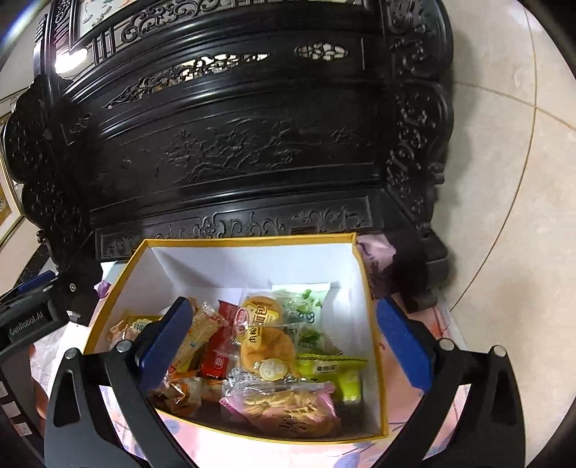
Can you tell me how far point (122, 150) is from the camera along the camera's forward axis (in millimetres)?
287

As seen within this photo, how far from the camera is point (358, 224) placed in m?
0.372

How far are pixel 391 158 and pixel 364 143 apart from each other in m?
0.050

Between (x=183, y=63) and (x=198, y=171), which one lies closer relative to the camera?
(x=183, y=63)

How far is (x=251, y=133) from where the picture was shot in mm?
305

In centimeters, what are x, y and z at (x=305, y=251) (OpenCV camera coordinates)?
(2.4, 1.9, 28.9)

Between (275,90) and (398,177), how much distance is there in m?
0.222

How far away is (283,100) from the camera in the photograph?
0.275 m

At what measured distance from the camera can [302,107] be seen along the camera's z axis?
0.284 meters

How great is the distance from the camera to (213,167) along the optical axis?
1.098 feet

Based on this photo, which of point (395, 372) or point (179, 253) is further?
point (179, 253)

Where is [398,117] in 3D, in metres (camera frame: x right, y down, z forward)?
(0.158, -0.170, 0.254)

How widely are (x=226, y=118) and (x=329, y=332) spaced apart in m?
0.342

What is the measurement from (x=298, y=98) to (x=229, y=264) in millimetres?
261

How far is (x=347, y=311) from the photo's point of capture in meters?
0.306

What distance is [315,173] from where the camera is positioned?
35.3cm

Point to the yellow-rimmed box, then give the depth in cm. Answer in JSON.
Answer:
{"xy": [248, 242], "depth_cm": 28.5}

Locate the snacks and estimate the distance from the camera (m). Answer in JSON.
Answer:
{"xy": [259, 360], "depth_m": 0.190}

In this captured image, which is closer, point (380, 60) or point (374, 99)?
point (380, 60)
